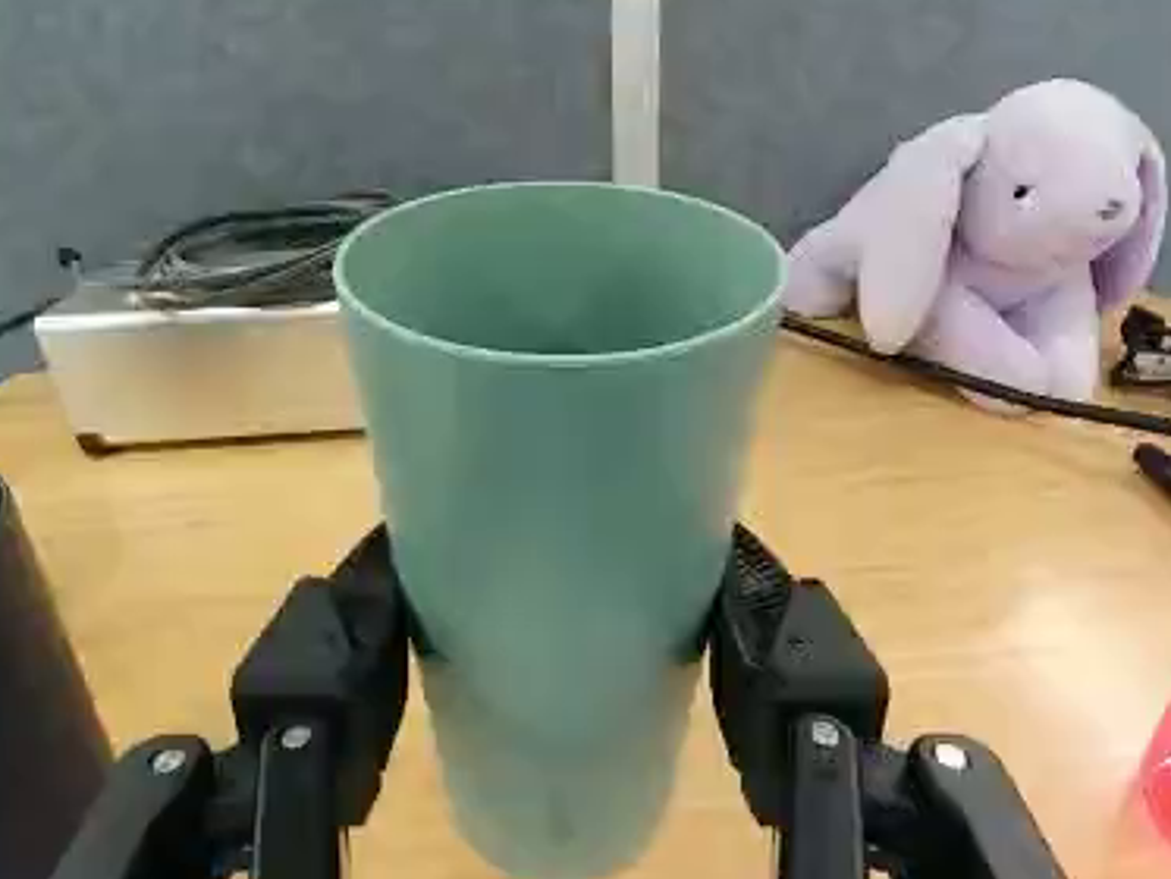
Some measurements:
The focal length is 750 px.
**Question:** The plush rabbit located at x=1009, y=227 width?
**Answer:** 0.206 meters.

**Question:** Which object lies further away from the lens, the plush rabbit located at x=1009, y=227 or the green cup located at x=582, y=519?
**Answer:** The plush rabbit.

